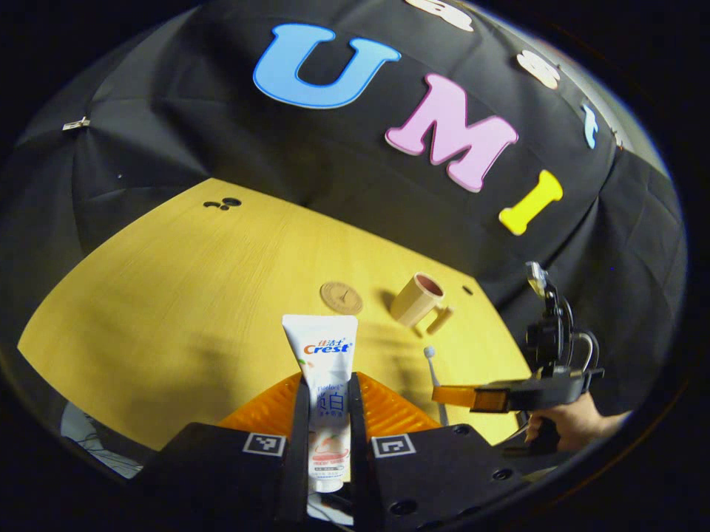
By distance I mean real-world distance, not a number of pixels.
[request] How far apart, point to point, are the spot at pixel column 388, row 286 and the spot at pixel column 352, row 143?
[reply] 43.6 centimeters
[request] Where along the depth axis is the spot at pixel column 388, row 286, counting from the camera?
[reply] 59.0 centimeters
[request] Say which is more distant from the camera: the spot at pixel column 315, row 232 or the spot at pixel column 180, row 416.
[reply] the spot at pixel column 315, row 232
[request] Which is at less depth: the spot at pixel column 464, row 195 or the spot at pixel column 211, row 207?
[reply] the spot at pixel column 211, row 207
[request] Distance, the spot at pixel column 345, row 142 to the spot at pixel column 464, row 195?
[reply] 40.2 centimeters
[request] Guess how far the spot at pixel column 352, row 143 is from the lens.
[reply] 55.2 centimeters
